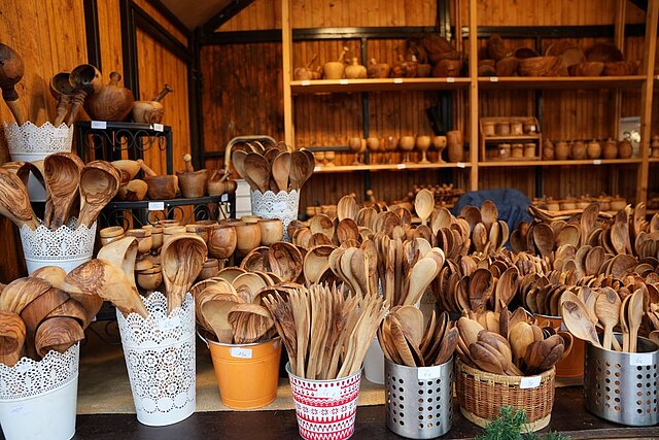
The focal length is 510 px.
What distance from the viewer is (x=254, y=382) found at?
0.96 meters

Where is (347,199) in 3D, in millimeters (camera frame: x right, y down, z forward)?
(57, -65, 1604)

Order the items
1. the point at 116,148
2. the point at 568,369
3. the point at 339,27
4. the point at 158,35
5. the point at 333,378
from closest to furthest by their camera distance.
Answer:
the point at 333,378 → the point at 568,369 → the point at 116,148 → the point at 158,35 → the point at 339,27

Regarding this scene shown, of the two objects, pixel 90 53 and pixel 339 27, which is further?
pixel 339 27

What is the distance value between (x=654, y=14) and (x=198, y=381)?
13.4ft

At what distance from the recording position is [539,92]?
4254 mm

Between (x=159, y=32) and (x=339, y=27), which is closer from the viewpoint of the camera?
(x=159, y=32)

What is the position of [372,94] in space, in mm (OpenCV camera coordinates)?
(354, -1041, 4199)

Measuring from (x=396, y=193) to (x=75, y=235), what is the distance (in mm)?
3329

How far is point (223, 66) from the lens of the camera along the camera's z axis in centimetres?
423

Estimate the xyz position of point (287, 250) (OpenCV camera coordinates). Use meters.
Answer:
(-0.10, 0.07, 1.20)

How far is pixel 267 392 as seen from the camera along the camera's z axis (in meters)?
0.98

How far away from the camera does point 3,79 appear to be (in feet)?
4.37

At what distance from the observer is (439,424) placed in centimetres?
84

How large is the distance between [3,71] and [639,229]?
1.79 m

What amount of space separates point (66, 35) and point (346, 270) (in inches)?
73.2

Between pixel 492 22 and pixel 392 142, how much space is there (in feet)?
4.81

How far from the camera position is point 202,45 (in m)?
4.20

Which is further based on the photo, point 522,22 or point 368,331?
point 522,22

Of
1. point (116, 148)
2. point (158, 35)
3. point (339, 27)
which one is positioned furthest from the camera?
point (339, 27)

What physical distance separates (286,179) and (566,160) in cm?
307

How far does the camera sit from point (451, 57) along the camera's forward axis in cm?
371

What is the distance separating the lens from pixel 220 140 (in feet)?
14.0
